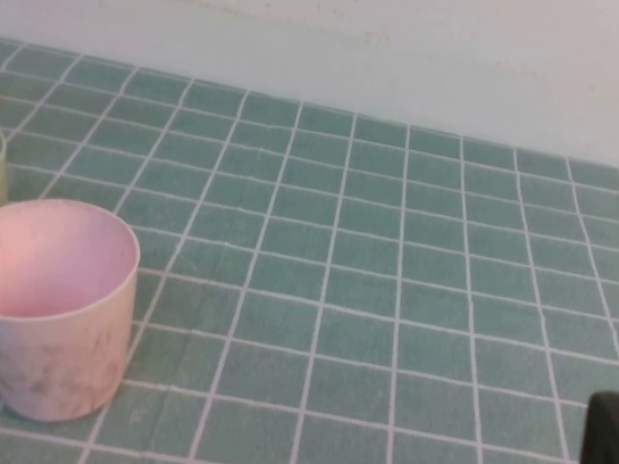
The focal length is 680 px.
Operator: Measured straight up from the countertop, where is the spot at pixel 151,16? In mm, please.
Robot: 39
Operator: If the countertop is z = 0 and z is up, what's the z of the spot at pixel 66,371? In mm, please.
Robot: 38
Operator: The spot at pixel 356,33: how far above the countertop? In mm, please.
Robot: 61
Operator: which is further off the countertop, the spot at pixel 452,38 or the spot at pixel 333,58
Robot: spot at pixel 452,38
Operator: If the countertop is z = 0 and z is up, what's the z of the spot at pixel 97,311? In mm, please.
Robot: 64
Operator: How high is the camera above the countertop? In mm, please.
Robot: 280
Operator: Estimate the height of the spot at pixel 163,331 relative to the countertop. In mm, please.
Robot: 0
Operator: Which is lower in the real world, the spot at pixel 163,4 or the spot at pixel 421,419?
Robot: spot at pixel 421,419
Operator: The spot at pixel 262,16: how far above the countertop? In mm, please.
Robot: 58
